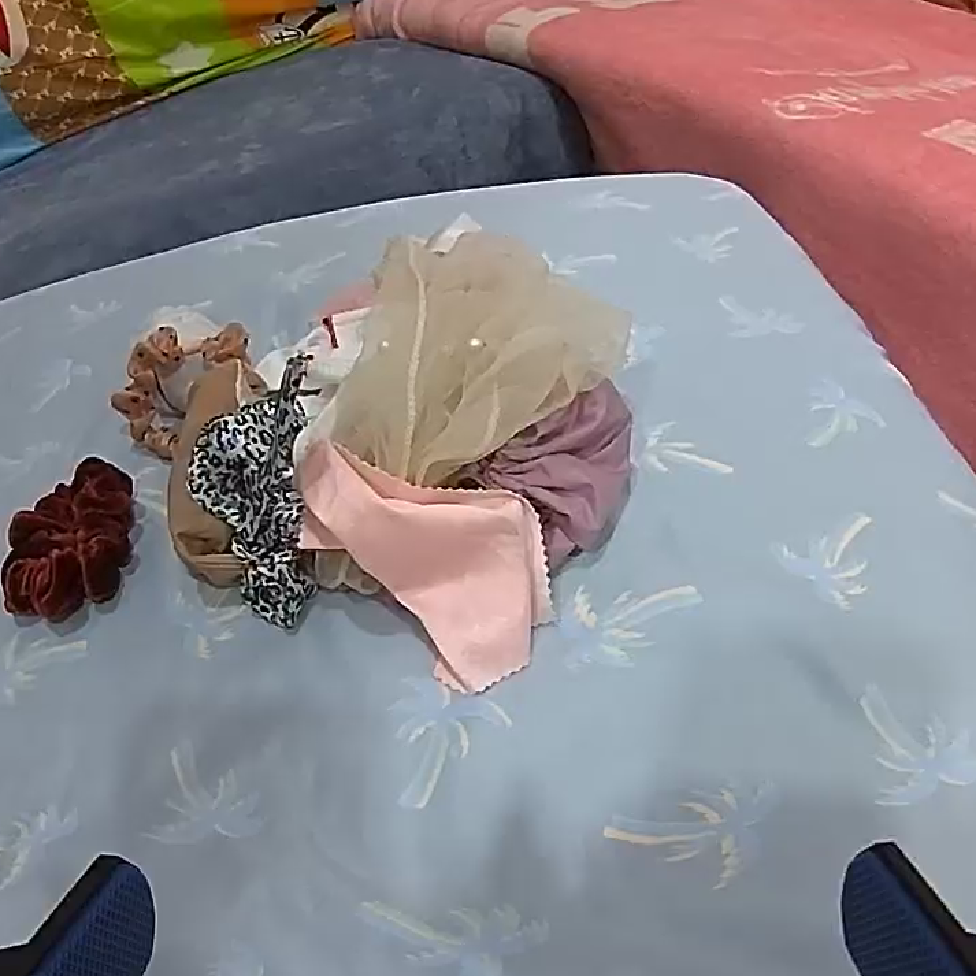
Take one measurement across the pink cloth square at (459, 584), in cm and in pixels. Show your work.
Physical size ≈ 9.4 cm
Endpoints: (301, 538), (548, 610)
Size in pixels = sqrt((548 - 301)^2 + (610 - 538)^2) = 257 px
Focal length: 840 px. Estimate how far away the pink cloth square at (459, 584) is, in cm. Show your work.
Depth = focal length * physical size / size in pixels = 840 * 9.4 / 257 = 30.7 cm
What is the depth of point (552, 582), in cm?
32.6
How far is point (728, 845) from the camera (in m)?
0.26
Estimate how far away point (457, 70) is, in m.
0.77
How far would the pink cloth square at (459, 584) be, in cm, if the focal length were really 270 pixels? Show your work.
Depth = focal length * physical size / size in pixels = 270 * 9.4 / 257 = 9.9 cm
